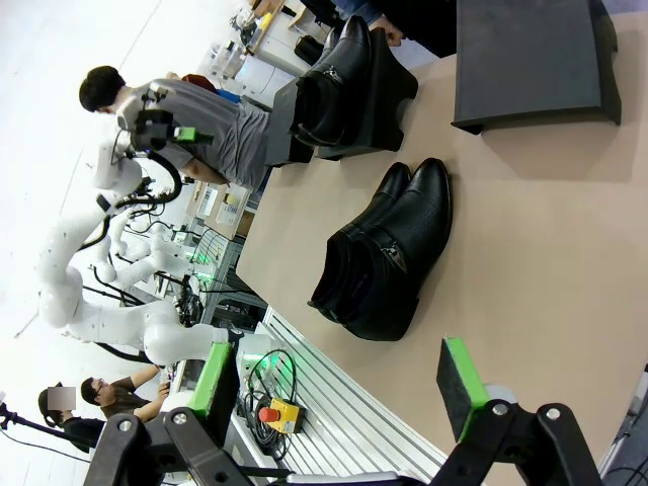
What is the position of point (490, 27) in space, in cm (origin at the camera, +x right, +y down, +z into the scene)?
(21.5, -28.8, 37.9)

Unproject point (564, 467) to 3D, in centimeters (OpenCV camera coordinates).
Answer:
(6.0, 5.4, 6.6)

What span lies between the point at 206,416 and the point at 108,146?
78.1cm

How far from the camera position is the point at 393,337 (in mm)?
483

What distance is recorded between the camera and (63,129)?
247.0 centimetres

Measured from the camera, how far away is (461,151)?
0.50m

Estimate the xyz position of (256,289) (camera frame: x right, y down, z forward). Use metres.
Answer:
(-0.194, 0.111, 1.028)

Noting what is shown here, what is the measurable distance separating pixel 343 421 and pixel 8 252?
3.31 metres

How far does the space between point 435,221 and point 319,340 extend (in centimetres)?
32.5

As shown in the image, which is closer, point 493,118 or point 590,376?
point 590,376

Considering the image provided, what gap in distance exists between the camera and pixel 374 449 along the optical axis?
0.63 m

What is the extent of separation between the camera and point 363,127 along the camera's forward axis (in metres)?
0.64

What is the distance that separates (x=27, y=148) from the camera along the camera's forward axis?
233.9 centimetres

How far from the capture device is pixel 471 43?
16.19 inches

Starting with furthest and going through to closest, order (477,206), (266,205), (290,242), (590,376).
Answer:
(266,205), (290,242), (477,206), (590,376)

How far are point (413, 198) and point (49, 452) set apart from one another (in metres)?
3.40

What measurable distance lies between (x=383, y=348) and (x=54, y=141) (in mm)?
3280

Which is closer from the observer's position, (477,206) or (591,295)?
(591,295)

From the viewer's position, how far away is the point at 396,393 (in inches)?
18.16

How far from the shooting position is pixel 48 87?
7.609 feet

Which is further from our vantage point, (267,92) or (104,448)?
(267,92)

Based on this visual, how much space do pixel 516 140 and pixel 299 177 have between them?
692 millimetres

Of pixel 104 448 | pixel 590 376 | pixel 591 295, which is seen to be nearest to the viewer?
pixel 104 448
